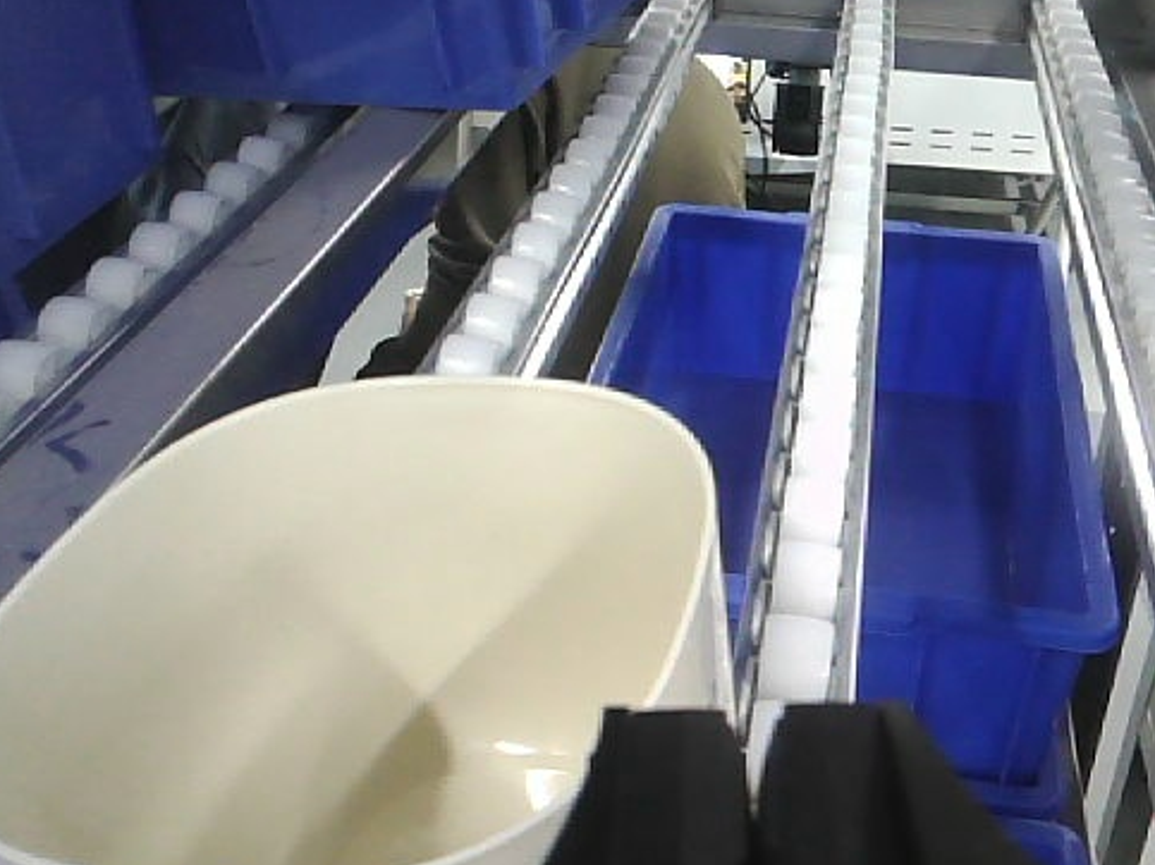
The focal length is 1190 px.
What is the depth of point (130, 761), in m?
0.25
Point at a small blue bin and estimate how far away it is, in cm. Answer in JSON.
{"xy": [988, 579], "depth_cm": 89.0}
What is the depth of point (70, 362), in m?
0.49
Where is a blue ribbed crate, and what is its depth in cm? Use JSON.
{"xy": [326, 17], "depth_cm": 60.6}
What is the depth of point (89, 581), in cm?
23.6
